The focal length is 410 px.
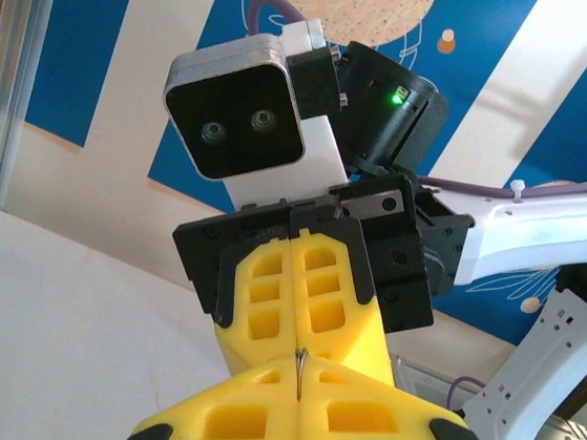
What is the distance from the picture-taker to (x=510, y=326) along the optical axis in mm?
790

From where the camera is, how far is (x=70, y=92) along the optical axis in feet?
2.116

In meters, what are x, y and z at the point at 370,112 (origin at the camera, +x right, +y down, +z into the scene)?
(0.041, -0.057, 0.222)

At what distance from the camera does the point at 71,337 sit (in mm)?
500

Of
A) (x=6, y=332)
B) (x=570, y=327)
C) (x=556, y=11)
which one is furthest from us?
(x=556, y=11)

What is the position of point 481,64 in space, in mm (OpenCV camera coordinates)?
(285, -236, 623)

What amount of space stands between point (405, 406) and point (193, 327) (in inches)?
23.16

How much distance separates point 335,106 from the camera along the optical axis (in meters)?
0.152

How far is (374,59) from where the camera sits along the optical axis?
217 mm

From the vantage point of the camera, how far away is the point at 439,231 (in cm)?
26.0

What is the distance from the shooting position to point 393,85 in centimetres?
21.7

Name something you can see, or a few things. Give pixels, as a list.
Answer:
- thin wire (300,363)

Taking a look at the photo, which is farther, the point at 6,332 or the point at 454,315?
the point at 454,315

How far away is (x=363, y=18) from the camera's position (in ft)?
1.979

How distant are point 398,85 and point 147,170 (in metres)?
0.557

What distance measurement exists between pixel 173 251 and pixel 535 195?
0.588m

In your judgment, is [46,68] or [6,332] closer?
[6,332]
